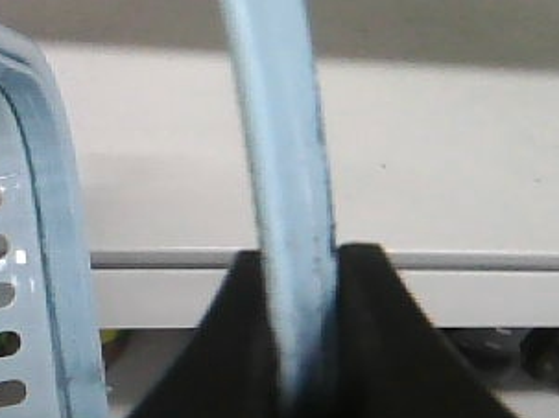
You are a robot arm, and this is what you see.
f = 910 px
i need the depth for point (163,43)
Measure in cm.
47.1 centimetres
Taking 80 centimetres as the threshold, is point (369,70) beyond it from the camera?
no
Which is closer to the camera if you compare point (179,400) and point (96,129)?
point (179,400)
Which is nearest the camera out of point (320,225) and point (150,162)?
point (320,225)
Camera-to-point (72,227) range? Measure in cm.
28.9 centimetres
